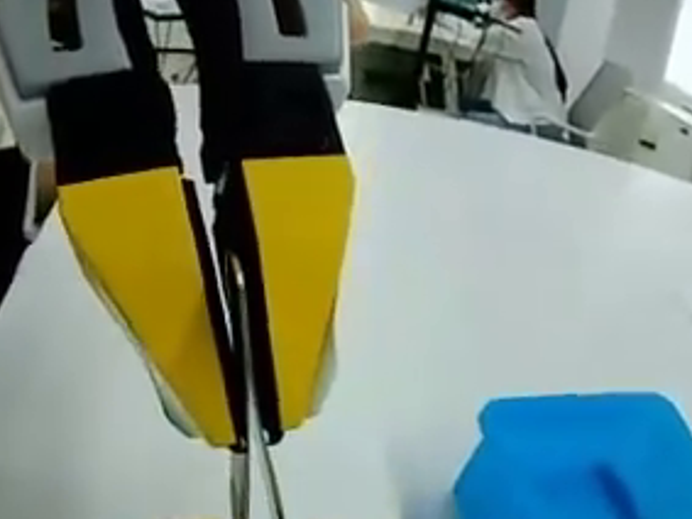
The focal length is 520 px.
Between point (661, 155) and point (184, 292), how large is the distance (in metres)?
3.676

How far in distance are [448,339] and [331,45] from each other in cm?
24.5

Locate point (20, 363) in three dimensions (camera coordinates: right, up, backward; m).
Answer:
(-0.164, -0.052, -0.222)

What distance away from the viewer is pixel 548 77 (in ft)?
6.763

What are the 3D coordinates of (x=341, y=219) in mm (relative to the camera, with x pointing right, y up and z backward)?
(-1, 7, -91)

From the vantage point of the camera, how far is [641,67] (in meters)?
3.604

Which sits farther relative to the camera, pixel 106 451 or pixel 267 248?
pixel 106 451

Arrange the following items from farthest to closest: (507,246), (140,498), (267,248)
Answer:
(507,246) > (140,498) > (267,248)

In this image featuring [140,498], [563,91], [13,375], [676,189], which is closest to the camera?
[140,498]

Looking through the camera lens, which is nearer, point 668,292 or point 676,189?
point 668,292

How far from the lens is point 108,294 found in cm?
7.6

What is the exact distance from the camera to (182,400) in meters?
0.078

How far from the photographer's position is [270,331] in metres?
0.084

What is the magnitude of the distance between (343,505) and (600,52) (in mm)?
4247

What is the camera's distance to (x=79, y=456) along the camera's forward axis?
0.620 feet

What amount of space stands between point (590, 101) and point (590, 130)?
13.2cm

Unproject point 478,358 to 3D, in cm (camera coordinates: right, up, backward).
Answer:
(8.3, -6.0, -30.9)

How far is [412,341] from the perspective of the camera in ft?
1.015

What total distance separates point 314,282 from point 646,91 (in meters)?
4.693

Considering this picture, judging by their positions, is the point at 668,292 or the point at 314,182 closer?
the point at 314,182

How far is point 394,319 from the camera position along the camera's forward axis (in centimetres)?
32.5

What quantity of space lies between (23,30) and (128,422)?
0.183 m

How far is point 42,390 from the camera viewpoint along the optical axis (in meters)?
0.212
